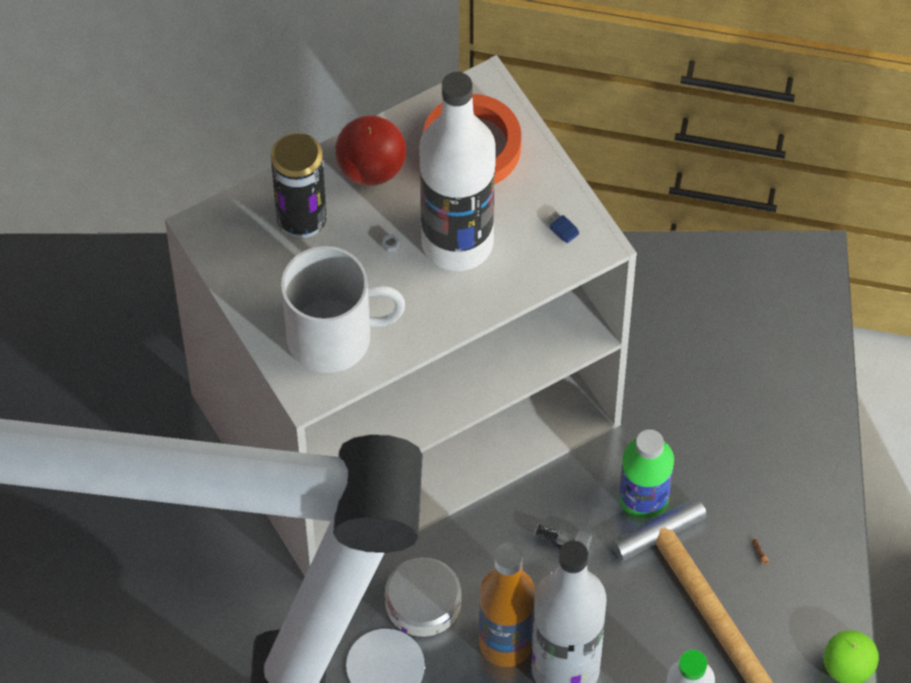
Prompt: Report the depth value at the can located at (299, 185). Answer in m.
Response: 3.42

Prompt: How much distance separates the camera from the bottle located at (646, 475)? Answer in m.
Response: 3.72

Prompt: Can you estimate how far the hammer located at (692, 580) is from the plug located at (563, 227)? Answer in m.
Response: 0.47

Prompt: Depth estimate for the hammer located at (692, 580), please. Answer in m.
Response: 3.74

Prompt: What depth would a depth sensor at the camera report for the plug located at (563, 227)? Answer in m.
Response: 3.52

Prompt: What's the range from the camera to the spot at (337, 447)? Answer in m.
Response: 3.62

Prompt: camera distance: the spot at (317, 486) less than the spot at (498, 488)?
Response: Yep

